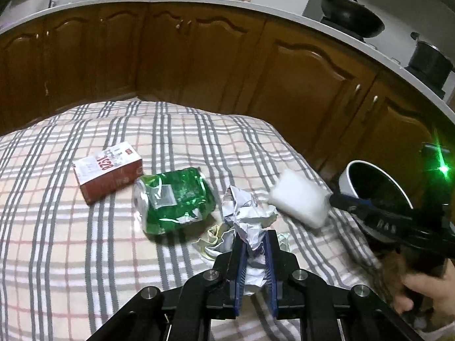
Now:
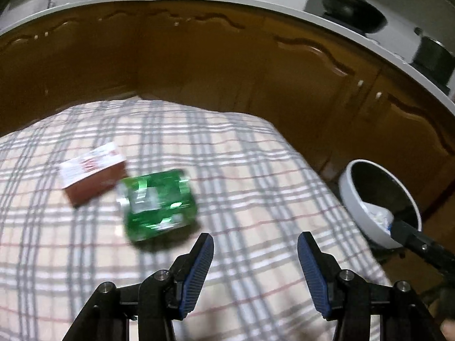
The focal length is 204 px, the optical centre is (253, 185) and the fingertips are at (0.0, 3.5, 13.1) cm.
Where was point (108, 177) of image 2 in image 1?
[124, 174]
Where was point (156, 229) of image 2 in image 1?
[175, 224]
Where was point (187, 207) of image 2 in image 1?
[202, 202]
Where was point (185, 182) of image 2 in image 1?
[203, 179]
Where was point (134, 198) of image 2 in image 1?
[153, 194]
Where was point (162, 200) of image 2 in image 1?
[179, 196]
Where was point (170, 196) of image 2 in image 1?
[188, 193]
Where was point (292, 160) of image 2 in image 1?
[295, 161]
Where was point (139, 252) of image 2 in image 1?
[156, 246]
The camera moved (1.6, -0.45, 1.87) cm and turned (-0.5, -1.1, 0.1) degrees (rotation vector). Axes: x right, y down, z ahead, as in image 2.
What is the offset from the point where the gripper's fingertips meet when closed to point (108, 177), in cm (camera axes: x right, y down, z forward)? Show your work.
Match in image 1: (124, 174)
Lens distortion: too large to triangulate
Depth ≈ 18.4 cm
Right of the camera ≈ -16.1 cm
Down from the camera ≈ -1.0 cm
Offset = (right, down, depth) − fingertips = (-16.1, -1.0, 18.4) − (0.0, 3.5, 13.1) = (-16.1, -4.5, 5.3) cm
Between the fingers? no
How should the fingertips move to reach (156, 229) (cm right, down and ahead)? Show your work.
Match in image 1: (175, 224)
Lens distortion: too large to triangulate
Depth ≈ 15.6 cm
Right of the camera ≈ -8.2 cm
Down from the camera ≈ 3.7 cm
Offset = (right, down, depth) − fingertips = (-8.2, 3.7, 15.6) − (0.0, 3.5, 13.1) = (-8.2, 0.2, 2.5) cm
Between the fingers? no
